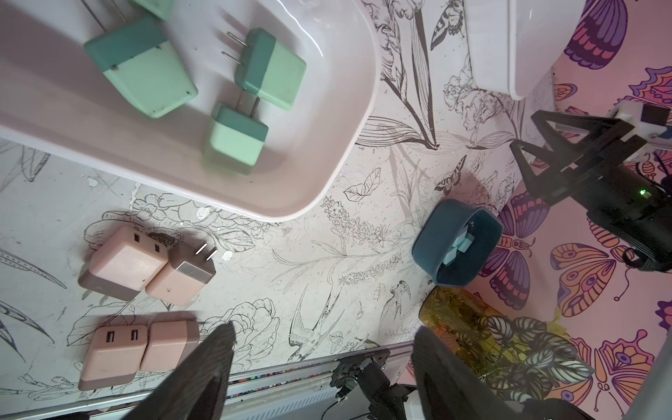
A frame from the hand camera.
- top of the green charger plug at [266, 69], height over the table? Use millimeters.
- It reaches 30 millimeters.
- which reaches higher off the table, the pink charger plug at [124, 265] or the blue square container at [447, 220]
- The blue square container is taller.
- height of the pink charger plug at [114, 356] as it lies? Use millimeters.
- Its top is 27 millimeters up.
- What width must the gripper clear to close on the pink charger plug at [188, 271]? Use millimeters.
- About 39 millimeters.
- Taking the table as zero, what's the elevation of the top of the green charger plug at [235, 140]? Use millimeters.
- It reaches 31 millimeters.
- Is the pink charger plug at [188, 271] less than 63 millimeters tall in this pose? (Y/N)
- Y
